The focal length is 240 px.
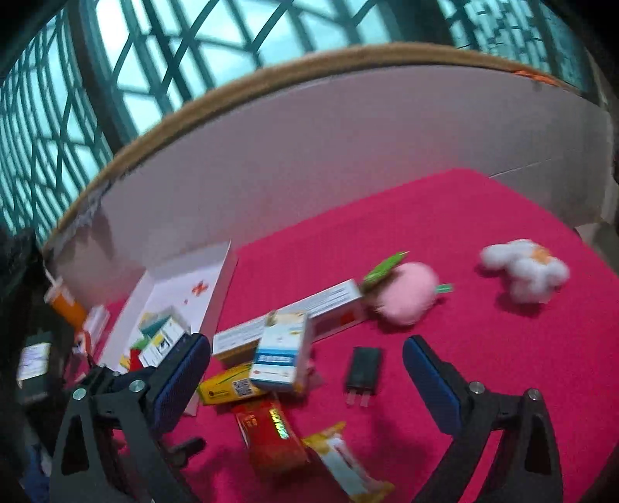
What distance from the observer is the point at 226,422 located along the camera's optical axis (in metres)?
0.213

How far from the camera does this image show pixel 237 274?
1.358 ft

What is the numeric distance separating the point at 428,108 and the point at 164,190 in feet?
1.806

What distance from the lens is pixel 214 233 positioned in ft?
1.502

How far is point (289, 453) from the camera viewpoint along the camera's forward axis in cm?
15.5

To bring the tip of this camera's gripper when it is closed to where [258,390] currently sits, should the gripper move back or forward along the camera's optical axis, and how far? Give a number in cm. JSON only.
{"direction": "forward", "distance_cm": 6.1}

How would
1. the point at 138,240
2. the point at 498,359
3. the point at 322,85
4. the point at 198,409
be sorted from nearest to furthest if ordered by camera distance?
1. the point at 498,359
2. the point at 198,409
3. the point at 322,85
4. the point at 138,240

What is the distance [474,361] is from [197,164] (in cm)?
49.4

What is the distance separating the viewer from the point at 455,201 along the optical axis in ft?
1.164

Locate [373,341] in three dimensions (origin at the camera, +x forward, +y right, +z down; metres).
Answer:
(0.236, 0.072, 0.078)

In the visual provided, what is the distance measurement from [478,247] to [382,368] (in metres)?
0.215

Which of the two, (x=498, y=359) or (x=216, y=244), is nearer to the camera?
(x=498, y=359)

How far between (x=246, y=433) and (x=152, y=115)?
2.456 feet

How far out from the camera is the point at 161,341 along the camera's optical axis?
10.33 inches

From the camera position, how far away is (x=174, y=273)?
478 millimetres

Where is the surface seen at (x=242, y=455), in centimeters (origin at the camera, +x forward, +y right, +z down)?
(17.8, -6.4, 19.1)

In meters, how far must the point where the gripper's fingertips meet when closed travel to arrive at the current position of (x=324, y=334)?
0.138

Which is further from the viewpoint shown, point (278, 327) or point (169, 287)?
point (169, 287)

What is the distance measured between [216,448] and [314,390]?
132mm

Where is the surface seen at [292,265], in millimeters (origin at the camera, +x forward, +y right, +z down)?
(378, -21, -3)

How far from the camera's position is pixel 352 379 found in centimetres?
19.4

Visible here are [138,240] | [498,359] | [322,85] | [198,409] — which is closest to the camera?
[498,359]

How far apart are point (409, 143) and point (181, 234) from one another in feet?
1.658

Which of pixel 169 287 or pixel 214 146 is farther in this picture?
pixel 169 287

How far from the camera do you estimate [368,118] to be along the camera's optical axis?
366 millimetres

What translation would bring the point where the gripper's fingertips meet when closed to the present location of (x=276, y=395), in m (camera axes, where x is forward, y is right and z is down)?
(0.075, -0.029, 0.087)

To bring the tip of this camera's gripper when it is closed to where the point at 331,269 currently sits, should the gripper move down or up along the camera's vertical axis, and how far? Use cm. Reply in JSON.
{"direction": "up", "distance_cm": 3.3}
